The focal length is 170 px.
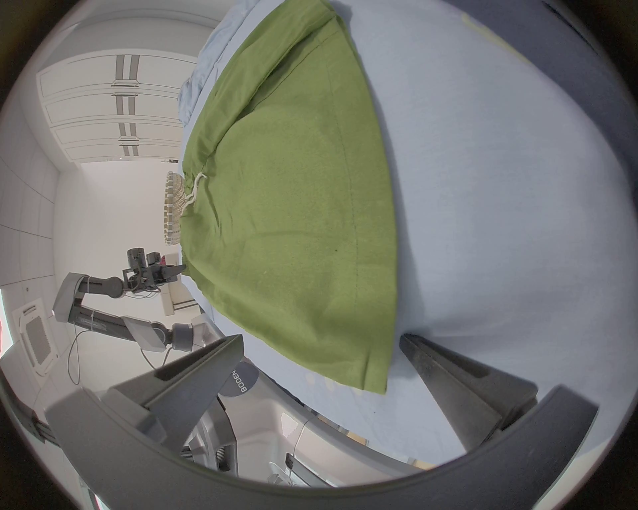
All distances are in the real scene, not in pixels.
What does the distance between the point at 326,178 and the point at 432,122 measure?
6.1cm

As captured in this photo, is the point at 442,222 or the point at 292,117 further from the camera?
the point at 292,117

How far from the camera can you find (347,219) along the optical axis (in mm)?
92

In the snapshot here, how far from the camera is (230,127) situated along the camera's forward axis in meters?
0.157

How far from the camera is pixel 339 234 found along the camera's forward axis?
97 mm

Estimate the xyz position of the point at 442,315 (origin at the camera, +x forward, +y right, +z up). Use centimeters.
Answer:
(7.1, 6.1, -3.0)

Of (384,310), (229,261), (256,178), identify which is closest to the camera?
(384,310)

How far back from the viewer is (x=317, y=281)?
110 mm

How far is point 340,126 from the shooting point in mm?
77

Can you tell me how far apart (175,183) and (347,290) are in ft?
2.089

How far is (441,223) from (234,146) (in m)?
0.208

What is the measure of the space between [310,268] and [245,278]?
87 millimetres

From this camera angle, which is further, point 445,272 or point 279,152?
point 279,152

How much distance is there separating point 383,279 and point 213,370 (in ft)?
0.300

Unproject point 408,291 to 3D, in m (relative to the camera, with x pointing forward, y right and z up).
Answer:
(0.080, 0.045, -0.019)

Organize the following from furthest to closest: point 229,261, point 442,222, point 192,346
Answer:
point 192,346 > point 229,261 > point 442,222

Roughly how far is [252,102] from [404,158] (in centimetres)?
16.9

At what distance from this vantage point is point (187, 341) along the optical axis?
15.71 inches

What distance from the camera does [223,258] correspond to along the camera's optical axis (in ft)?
0.671

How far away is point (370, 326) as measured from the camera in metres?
0.089

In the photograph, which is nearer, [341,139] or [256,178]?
[341,139]

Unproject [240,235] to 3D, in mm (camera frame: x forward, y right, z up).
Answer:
(174, -83, 20)

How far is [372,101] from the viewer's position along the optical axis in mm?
66
